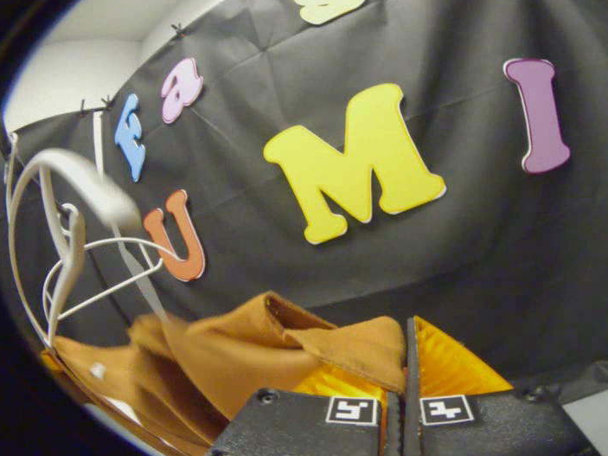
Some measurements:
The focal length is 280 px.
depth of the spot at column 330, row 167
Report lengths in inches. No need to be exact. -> About 23 in
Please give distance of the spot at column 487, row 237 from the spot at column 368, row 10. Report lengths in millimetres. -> About 712 mm
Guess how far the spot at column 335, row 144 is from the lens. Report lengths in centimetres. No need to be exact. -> About 59 cm
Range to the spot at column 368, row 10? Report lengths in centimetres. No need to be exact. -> About 49 cm
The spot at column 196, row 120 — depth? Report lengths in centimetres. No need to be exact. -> About 75 cm
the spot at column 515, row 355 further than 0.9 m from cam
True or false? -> False
